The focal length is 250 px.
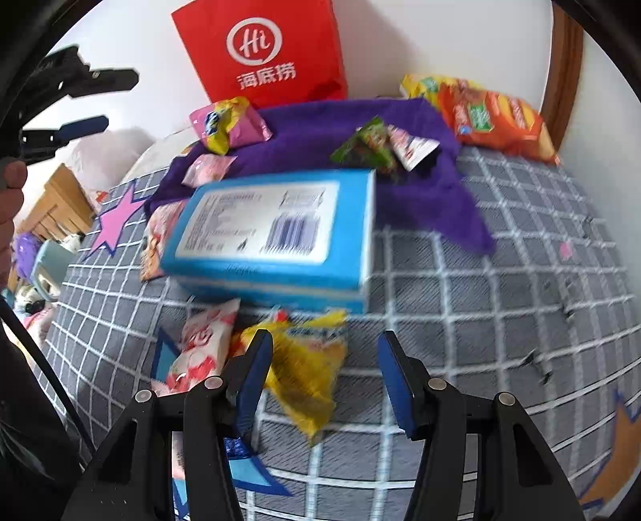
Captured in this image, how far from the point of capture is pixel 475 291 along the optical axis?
16.5 centimetres

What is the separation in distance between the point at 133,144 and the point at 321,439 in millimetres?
771

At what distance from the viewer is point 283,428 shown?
0.138m

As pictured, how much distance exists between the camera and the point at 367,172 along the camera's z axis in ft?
0.542

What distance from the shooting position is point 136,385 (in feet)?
0.525

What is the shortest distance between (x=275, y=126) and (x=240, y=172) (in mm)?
104

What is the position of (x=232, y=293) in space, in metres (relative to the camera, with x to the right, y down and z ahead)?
(-0.069, 0.016, 0.176)

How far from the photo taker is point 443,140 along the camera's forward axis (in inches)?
8.32

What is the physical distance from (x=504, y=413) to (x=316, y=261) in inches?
4.52

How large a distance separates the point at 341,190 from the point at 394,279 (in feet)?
0.255

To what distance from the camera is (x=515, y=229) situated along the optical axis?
7.24 inches

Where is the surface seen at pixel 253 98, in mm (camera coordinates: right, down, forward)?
(-116, -283, 315)

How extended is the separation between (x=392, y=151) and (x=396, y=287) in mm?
140

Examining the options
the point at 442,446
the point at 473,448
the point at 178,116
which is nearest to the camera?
the point at 442,446

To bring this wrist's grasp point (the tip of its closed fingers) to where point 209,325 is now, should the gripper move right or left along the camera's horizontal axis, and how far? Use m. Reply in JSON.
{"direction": "left", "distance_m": 0.085}

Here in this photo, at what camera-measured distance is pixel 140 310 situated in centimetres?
20.5

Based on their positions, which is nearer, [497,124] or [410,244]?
[410,244]

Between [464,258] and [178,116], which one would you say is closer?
[464,258]

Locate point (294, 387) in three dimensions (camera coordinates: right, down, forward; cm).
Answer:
(-1.7, 6.2, 12.3)

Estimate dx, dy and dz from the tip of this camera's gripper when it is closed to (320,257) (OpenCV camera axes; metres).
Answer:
(-0.004, -0.045, 0.007)

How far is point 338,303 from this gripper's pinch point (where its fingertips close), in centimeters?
3.4

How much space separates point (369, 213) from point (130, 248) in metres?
0.319

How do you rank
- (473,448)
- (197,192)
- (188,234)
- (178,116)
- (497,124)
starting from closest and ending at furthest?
(473,448) < (188,234) < (197,192) < (497,124) < (178,116)

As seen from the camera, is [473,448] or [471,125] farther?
[471,125]

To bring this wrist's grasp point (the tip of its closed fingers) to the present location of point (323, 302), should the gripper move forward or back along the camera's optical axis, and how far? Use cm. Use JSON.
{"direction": "forward", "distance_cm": 3.1}

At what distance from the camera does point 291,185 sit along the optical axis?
16.7 cm

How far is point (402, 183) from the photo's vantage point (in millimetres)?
220
